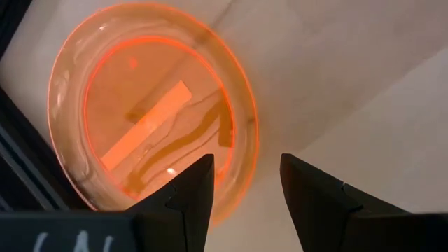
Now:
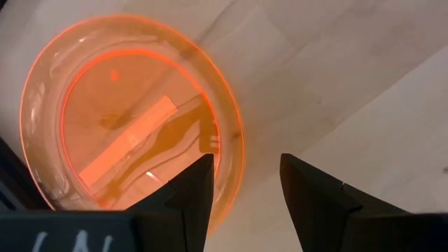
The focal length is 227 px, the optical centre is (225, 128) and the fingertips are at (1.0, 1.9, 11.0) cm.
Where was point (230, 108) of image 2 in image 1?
[245, 95]
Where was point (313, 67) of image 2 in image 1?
[331, 50]
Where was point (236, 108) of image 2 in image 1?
[251, 94]
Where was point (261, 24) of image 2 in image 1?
[276, 6]
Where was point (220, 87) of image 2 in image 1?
[235, 72]
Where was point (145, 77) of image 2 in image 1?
[162, 63]
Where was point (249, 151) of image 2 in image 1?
[263, 138]
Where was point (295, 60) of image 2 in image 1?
[312, 44]
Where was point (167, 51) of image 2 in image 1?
[183, 37]
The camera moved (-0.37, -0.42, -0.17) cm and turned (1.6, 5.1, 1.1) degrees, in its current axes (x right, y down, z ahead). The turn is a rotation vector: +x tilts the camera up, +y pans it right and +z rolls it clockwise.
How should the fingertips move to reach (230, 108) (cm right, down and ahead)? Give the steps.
Same point in image 1: (245, 95)
Lens distortion: small
Corrected for the turn = (245, 95) rotated by (-1.6, -5.1, -1.1) degrees = (224, 101)
Shift in y = 101 - 108 = -7 px, too small to triangulate
Depth by eye ~ 14.1 cm
Right of the camera = (x - centre x) * depth / focal length = (230 - 225) * 14.1 / 227 = 0.3 cm
Down from the camera = (y - centre y) * depth / focal length = (108 - 128) * 14.1 / 227 = -1.2 cm
From the fingertips = (right, down, depth) - fingertips = (0.3, -1.2, 14.1) - (1.0, 1.9, 11.0) = (-0.7, -3.1, 3.1) cm
Would closing now pinch that exact spot? no
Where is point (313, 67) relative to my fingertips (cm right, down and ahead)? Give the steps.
Same point in image 1: (331, 50)
Lens distortion: small
Corrected for the turn = (331, 50) rotated by (-1.6, -5.1, -1.1) degrees = (305, 58)
Shift in y = 58 - 67 = -9 px, too small to triangulate
Depth by eye ~ 12.7 cm
Right of the camera = (x - centre x) * depth / focal length = (313 - 225) * 12.7 / 227 = 4.9 cm
Down from the camera = (y - centre y) * depth / focal length = (67 - 128) * 12.7 / 227 = -3.4 cm
From the fingertips = (right, down, depth) - fingertips = (4.9, -3.4, 12.7) - (1.0, 1.9, 11.0) = (3.9, -5.3, 1.7) cm
Would closing now pinch that exact spot? no
